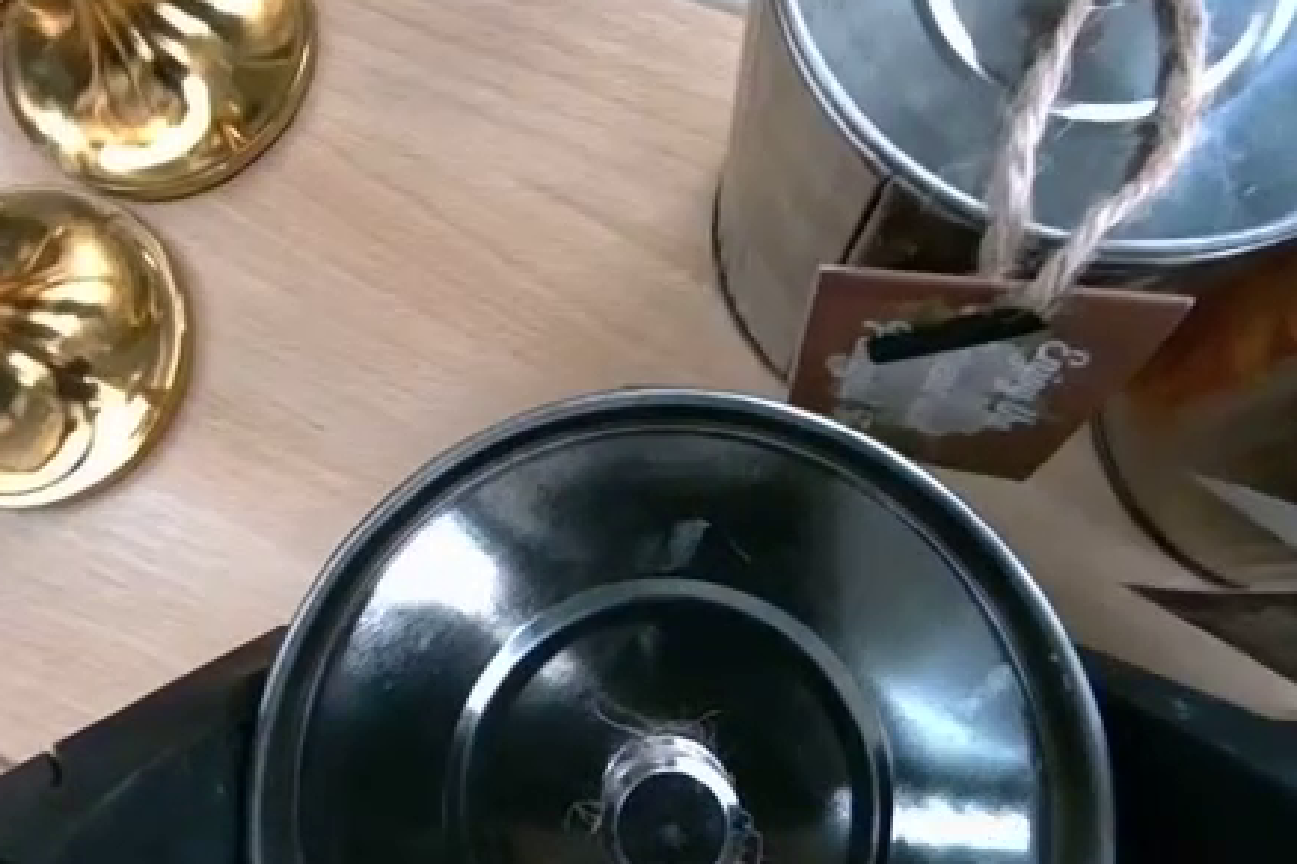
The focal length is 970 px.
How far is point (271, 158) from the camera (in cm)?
20.1
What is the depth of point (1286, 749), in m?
0.074
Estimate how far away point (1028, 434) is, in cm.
12.8
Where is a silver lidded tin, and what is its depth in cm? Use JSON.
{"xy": [654, 675], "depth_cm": 8.4}
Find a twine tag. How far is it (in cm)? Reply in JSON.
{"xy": [983, 372], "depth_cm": 11.4}
